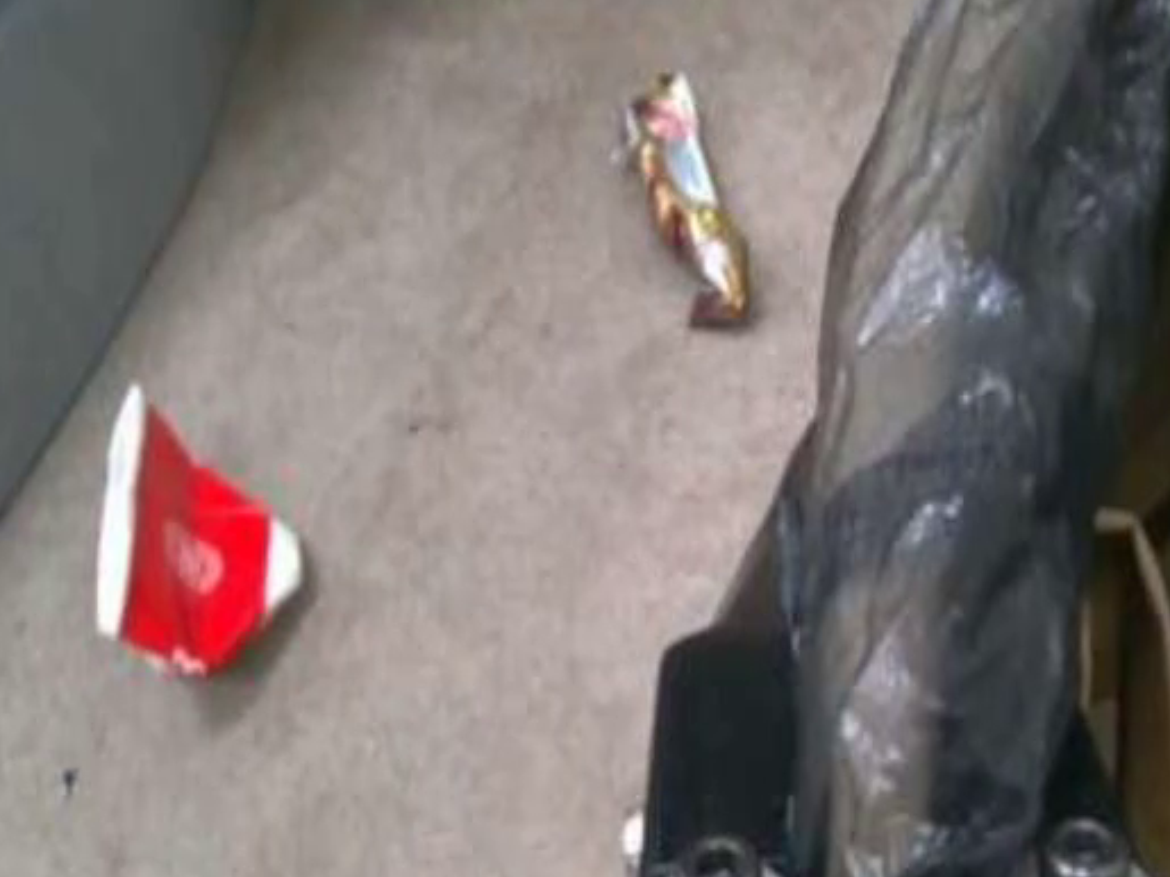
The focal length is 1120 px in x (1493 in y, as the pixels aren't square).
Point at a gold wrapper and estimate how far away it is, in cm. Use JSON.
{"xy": [666, 146], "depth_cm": 81.6}
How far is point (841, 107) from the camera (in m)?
0.875
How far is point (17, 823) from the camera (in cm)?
59.6
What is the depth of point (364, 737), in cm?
62.1
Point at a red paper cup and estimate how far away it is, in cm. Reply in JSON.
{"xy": [196, 573], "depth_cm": 64.1}
